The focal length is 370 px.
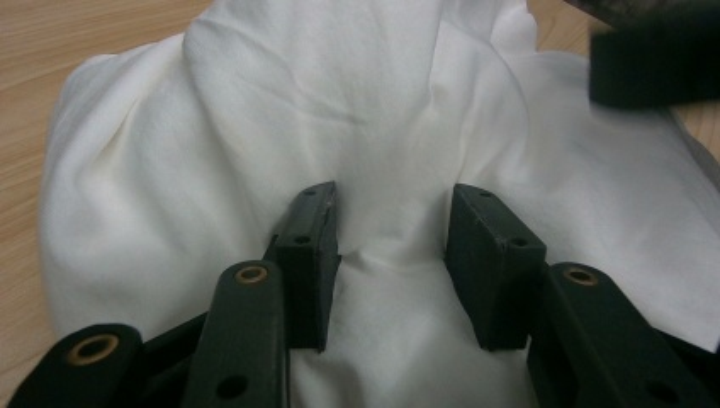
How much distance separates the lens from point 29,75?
7.38 inches

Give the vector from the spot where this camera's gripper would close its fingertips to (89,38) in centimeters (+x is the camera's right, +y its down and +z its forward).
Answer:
(-16.6, -10.3, 9.8)

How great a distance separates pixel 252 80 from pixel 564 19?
33.7cm

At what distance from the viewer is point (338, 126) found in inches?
4.23

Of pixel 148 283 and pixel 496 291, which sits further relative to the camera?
pixel 148 283

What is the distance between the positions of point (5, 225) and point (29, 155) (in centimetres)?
3.6

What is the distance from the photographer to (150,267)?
0.318ft

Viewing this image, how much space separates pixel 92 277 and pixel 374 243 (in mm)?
74

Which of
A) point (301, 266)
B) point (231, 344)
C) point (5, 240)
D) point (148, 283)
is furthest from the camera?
point (5, 240)

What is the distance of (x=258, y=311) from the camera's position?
0.200 ft

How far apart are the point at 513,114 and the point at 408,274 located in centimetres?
6.9

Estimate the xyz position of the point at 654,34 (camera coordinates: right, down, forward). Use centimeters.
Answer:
(6.6, -3.8, 8.2)

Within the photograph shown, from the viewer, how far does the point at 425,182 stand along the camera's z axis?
0.111 metres

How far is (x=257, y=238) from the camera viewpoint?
0.106 meters

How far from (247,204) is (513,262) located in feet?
0.233

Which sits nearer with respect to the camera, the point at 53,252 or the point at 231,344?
the point at 231,344

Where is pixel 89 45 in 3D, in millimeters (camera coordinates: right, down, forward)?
(-154, -91, 208)

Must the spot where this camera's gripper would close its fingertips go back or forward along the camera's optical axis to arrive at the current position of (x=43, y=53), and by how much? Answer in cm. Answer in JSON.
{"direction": "forward", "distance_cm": 8.5}

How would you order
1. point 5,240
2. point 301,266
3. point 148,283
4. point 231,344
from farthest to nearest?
point 5,240 → point 148,283 → point 301,266 → point 231,344

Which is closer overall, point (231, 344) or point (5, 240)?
point (231, 344)

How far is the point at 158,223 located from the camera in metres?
0.101

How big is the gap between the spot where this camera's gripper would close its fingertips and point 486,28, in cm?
10.9

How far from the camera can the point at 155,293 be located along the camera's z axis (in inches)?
3.79

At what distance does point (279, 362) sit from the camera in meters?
0.052

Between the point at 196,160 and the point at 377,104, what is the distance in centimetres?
5.5

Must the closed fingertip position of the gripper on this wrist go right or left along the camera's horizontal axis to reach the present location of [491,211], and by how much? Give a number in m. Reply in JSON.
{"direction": "right", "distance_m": 0.022}

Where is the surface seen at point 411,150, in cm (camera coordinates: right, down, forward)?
(1.5, -1.6, 11.1)
